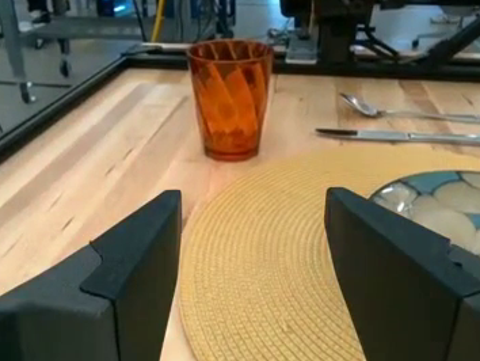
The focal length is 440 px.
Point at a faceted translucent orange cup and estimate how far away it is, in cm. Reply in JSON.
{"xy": [229, 63], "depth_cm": 42.0}
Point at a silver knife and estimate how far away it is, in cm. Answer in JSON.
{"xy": [383, 136], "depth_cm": 50.7}
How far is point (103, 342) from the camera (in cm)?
5.4
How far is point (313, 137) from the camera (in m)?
0.513
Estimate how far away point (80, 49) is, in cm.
408.0
